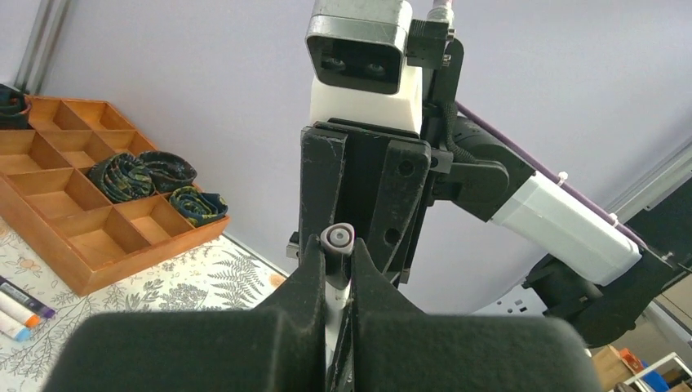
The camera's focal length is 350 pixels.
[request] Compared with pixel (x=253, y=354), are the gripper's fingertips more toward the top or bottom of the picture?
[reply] The gripper's fingertips are nearer the top of the picture than pixel (x=253, y=354).
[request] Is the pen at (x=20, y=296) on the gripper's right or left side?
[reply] Should be left.
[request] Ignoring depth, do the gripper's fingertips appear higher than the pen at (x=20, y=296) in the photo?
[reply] Yes.
